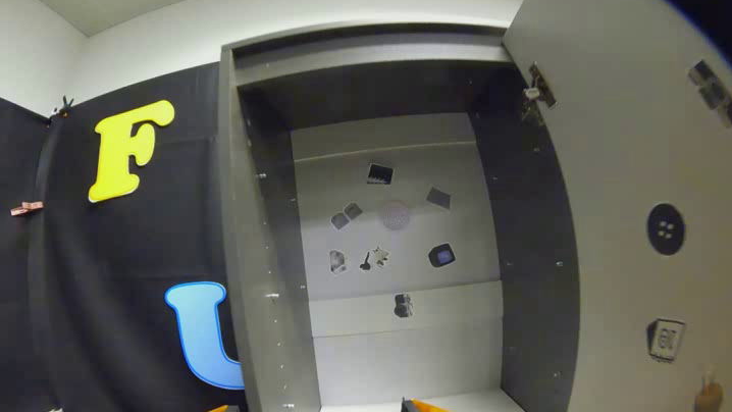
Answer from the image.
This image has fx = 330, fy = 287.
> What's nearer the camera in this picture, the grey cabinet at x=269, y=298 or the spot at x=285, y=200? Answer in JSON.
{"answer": "grey cabinet at x=269, y=298"}
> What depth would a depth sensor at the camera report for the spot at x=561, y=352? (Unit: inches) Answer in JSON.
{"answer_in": 12.1}
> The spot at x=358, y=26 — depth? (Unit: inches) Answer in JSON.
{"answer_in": 13.6}
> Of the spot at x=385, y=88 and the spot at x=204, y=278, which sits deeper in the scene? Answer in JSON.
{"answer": "spot at x=204, y=278"}
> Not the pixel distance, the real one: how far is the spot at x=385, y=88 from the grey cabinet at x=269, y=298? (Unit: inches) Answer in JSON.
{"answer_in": 13.9}
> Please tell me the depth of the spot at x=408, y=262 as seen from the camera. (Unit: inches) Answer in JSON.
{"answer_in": 21.9}
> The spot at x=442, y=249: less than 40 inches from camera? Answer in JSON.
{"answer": true}
